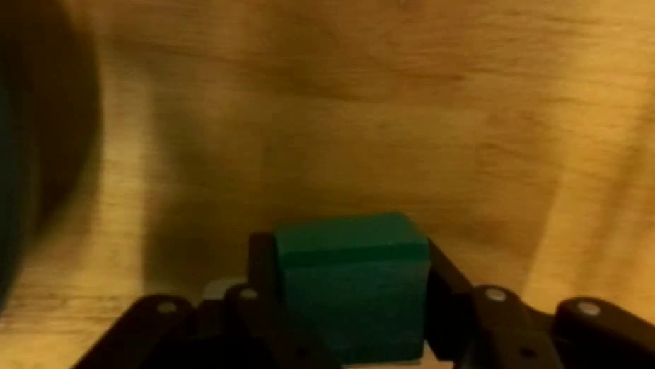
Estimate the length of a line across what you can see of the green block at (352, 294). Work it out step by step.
Real span ≈ 4.4 cm
Opposite edges: (347, 217), (357, 365)
Apparent span = √((357 - 347)² + (365 - 217)²) = 148 px
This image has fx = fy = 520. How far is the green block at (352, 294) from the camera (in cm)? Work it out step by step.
Depth = focal length · real span / apparent span = 520 · 4.4 / 148 = 15.5 cm
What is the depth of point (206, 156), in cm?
17.8
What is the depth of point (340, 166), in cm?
17.9
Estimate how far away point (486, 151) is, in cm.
17.7
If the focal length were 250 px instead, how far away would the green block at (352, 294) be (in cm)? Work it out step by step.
Depth = focal length · real span / apparent span = 250 · 4.4 / 148 = 7.4 cm
